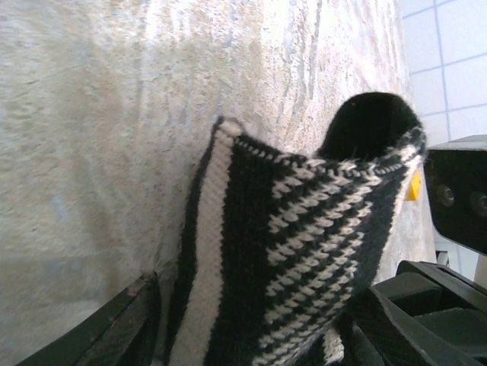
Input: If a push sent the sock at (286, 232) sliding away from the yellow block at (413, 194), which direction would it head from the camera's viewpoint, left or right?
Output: left
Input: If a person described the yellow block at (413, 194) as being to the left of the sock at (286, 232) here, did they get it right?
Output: no
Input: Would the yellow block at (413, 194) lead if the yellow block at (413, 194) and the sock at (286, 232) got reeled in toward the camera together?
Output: no
